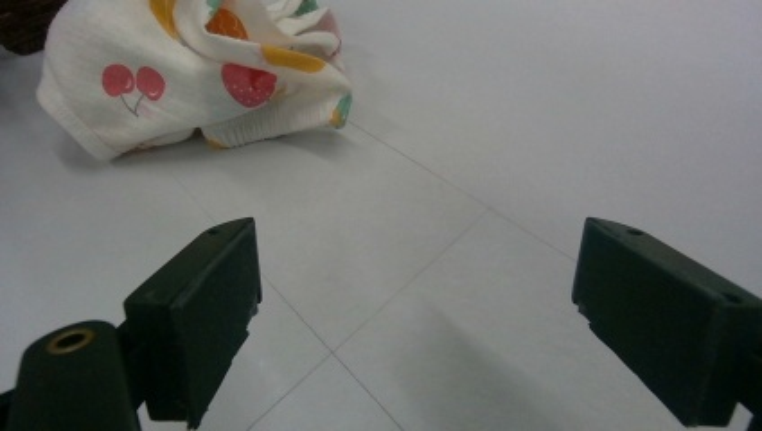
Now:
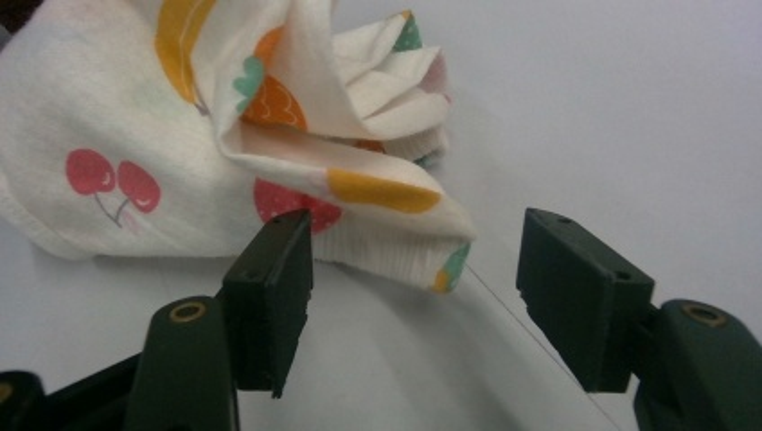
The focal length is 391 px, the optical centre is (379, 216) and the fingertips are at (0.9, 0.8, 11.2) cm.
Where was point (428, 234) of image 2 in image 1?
[324, 89]
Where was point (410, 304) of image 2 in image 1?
[326, 144]
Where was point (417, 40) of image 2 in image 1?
[315, 5]
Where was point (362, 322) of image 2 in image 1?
[299, 171]
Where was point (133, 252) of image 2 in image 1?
[147, 132]
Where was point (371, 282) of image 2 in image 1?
[301, 143]
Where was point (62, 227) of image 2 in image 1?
[97, 125]
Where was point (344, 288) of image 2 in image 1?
[286, 152]
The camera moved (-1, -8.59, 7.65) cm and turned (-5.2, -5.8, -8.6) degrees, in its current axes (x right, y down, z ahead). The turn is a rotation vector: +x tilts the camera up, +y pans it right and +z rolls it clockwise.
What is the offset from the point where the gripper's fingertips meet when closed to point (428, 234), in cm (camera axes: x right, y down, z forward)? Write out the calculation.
Match in image 1: (324, 89)
Lens distortion: small
With the camera's turn undone = (324, 89) rotated by (5.2, 5.8, 8.6) degrees = (385, 45)
Disparity in y = 45 - 234 = -189 px
Pixels from centre = 45 - 216 = -171 px
Depth = (focal length * move down - pixels from centre * move ahead) / disparity = (391 * (-8.59) - (-171) * 7.65) / (-189) = (-3358.69 - (-1308.15)) / (-189) = -2050.54 / (-189) = 10.8 cm
Right of the camera = (x - centre x) * depth / focal length = (428 - 379) * 10.8 / 391 = 1.4 cm
Down from the camera = (y - centre y) * depth / focal length = (234 - 216) * 10.8 / 391 = 0.5 cm
Offset = (right, down, depth) - fingertips = (1.4, 0.5, 10.8) - (0.9, 0.8, 11.2) = (0.5, -0.3, -0.4) cm
Between the fingers? yes
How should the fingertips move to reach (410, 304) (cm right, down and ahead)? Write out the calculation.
Match in image 1: (326, 144)
Lens distortion: small
With the camera's turn undone = (326, 144) rotated by (5.2, 5.8, 8.6) degrees = (379, 103)
Disparity in y = 103 - 304 = -201 px
Pixels from centre = 103 - 216 = -113 px
Depth = (focal length * move down - pixels from centre * move ahead) / disparity = (391 * (-8.59) - (-113) * 7.65) / (-201) = (-3358.69 - (-864.45)) / (-201) = -2494.24 / (-201) = 12.4 cm
Right of the camera = (x - centre x) * depth / focal length = (410 - 379) * 12.4 / 391 = 1.0 cm
Down from the camera = (y - centre y) * depth / focal length = (304 - 216) * 12.4 / 391 = 2.8 cm
Offset = (right, down, depth) - fingertips = (1.0, 2.8, 12.4) - (0.9, 0.8, 11.2) = (0.1, 2.0, 1.2) cm
Between the fingers? no
